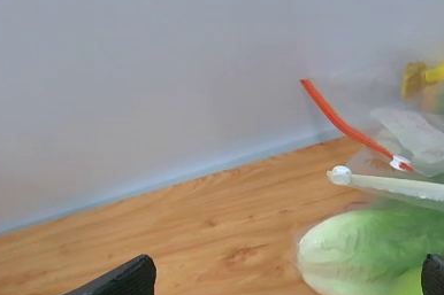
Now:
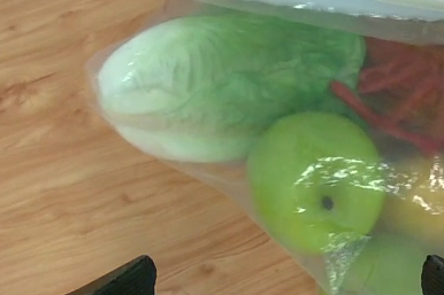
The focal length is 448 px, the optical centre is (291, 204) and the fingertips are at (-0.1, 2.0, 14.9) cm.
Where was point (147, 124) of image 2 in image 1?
[324, 272]
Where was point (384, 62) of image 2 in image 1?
out of view
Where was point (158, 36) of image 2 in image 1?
[340, 219]
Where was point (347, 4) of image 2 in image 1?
out of view
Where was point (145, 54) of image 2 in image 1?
[330, 229]
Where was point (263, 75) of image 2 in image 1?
[402, 242]
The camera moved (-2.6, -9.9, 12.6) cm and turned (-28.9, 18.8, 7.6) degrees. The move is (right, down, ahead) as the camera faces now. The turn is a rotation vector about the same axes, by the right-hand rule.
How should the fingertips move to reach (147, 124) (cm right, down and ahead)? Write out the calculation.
Match in image 1: (324, 272)
Lens distortion: small
Corrected for the turn = (324, 272) rotated by (28.9, -18.8, -7.6) degrees = (162, 41)
Parallax in y = 41 − 124 = -83 px
Pixels from centre = 41 − 204 = -163 px
Depth = (focal length × move down − pixels from centre × move ahead) ÷ parallax = (448 × (-9.9) − (-163) × 12.6) ÷ (-83) = (-4435.2 − (-2053.8)) ÷ (-83) = -2381.4 ÷ (-83) = 28.7 cm
Right of the camera = (x − centre x) × depth ÷ focal length = (147 − 291) × 28.7 ÷ 448 = -9.2 cm
Down from the camera = (y − centre y) × depth ÷ focal length = (124 − 204) × 28.7 ÷ 448 = -5.1 cm
Offset = (right, down, depth) − fingertips = (-9.2, -5.1, 28.7) − (-0.1, 2.0, 14.9) = (-9.1, -7.1, 13.8) cm
Between the fingers? no
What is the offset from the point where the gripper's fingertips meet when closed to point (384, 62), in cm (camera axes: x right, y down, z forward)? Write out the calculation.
Match in image 1: out of view, so can't triangulate
Depth ≈ 27.9 cm
Right of the camera = (x − centre x) × depth ÷ focal length = (384 − 291) × 27.9 ÷ 448 = 5.8 cm
Down from the camera = (y − centre y) × depth ÷ focal length = (62 − 204) × 27.9 ÷ 448 = -8.8 cm
Offset = (right, down, depth) − fingertips = (5.8, -8.8, 27.9) − (-0.1, 2.0, 14.9) = (5.9, -10.8, 13.0) cm
Between the fingers? no
